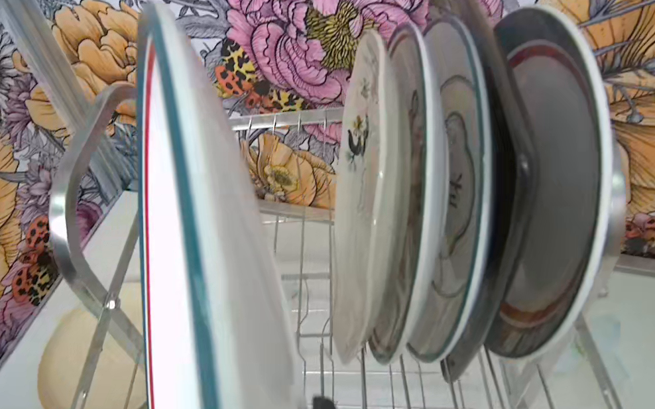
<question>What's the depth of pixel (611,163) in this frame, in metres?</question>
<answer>About 0.195 metres.</answer>
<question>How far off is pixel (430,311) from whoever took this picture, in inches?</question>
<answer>About 9.8 inches.</answer>
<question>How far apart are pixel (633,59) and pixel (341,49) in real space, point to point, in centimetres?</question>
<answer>About 31.4 centimetres.</answer>
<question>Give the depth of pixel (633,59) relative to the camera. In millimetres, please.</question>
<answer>About 487 millimetres.</answer>
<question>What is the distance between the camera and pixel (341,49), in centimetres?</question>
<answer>About 56.0 centimetres.</answer>
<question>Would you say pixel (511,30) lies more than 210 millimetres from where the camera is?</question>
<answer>Yes.</answer>
